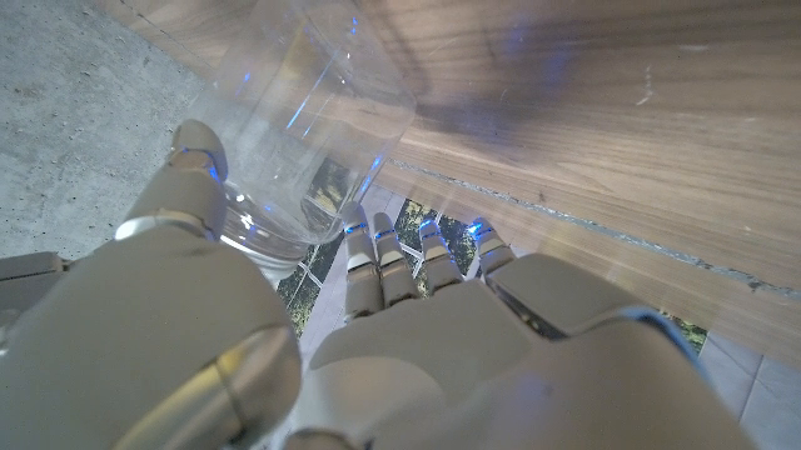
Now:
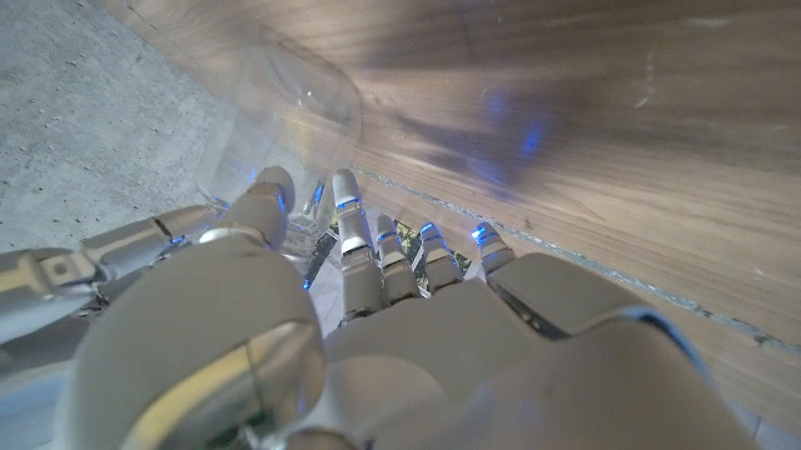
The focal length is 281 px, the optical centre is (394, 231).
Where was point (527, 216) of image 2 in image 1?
[541, 191]
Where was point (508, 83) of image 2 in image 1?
[526, 85]
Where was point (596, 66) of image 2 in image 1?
[603, 75]
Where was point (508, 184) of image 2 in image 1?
[524, 164]
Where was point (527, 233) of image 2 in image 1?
[541, 205]
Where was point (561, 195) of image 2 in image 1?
[573, 173]
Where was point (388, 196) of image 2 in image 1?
[400, 177]
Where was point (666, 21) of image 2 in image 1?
[658, 46]
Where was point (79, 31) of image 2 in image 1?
[88, 41]
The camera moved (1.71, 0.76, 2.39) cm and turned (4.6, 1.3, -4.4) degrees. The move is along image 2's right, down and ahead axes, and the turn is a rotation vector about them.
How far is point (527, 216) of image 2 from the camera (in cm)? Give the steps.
In image 1: (541, 191)
Lens distortion: small
With the camera's turn undone = (541, 191) rotated by (-4.6, -1.3, 4.4) degrees = (534, 225)
Parallax in y = 225 − 216 = 9 px, too small to triangulate
Depth by eye ≈ 21.3 cm
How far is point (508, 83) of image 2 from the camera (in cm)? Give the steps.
In image 1: (526, 85)
Lens distortion: small, but non-square pixels can throw off triangulation
Depth by eye ≈ 11.2 cm
